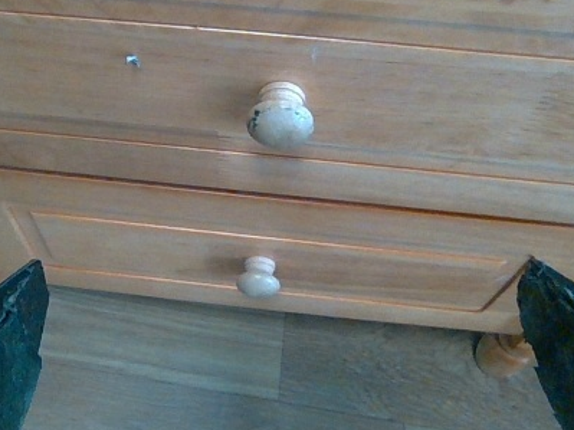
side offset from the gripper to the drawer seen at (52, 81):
left 7.9cm
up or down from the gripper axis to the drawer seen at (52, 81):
down
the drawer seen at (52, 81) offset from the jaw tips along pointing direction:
13.8cm
